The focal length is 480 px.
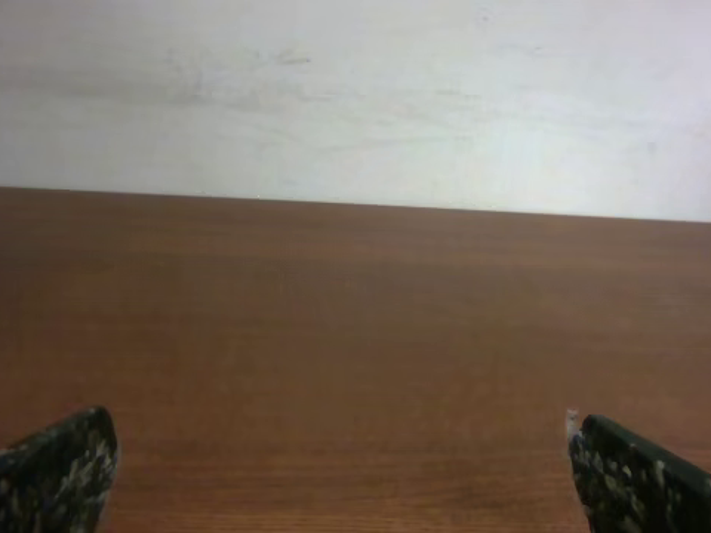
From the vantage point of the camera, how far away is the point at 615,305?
46.0 cm

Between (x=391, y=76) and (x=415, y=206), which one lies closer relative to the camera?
(x=391, y=76)

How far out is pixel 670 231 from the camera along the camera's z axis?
62.5cm

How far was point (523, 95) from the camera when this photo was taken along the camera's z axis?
1.865 feet

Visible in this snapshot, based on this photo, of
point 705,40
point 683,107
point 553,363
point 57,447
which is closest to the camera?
point 57,447

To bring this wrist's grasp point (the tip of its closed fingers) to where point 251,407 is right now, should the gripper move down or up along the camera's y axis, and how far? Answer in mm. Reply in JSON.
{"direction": "down", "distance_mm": 61}

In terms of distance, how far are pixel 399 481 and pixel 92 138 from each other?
539mm

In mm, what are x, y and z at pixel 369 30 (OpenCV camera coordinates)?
(16, -261, 531)

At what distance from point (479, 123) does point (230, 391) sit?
0.43m

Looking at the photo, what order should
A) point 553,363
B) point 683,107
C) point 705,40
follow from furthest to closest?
point 683,107
point 705,40
point 553,363

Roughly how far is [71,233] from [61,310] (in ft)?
0.50

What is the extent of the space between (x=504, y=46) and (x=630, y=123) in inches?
7.49

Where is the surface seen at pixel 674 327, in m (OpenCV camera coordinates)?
(0.291, 0.056, 0.435)

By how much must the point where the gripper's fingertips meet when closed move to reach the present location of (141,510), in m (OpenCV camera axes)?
(-0.113, 0.096, 0.159)

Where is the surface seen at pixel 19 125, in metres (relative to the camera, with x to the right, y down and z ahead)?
(-0.403, -0.170, 0.572)

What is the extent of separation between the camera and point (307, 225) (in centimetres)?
56.8

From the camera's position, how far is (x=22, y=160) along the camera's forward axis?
1.947 feet

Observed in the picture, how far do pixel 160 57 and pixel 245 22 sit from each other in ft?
0.34

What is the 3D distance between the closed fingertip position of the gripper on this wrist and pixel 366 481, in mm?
204

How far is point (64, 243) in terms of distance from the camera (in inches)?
19.49

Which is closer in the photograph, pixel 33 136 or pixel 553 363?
pixel 553 363

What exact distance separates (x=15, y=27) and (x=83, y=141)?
132mm

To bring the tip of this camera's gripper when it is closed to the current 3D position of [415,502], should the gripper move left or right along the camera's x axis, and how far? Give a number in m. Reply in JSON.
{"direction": "right", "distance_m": 0.035}

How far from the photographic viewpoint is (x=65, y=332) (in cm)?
37.3

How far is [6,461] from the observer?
0.223 ft

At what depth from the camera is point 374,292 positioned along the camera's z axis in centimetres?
45.3

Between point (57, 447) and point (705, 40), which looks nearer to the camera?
point (57, 447)
